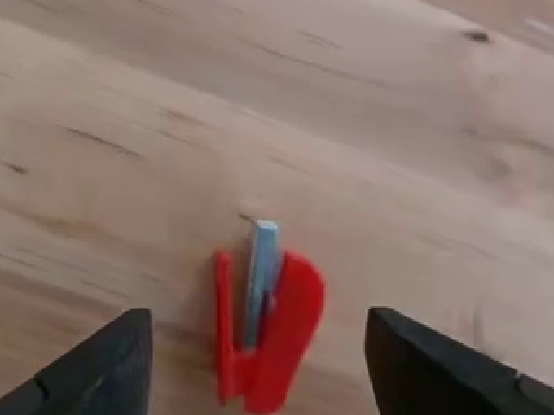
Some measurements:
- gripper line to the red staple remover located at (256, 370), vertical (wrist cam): down by 2.1 centimetres
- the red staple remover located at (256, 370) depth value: 13.2 centimetres
